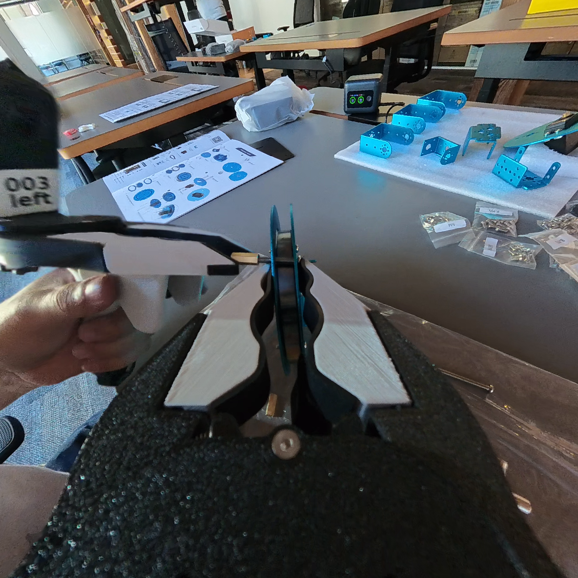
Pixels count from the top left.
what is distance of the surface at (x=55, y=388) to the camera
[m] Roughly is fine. 1.10 m
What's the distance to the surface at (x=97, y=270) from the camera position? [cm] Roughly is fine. 12 cm
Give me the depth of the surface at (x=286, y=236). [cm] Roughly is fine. 13 cm
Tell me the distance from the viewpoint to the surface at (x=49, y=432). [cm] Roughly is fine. 97 cm
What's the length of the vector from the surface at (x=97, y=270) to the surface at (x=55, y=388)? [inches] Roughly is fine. 57 in
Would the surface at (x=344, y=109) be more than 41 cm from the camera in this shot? Yes
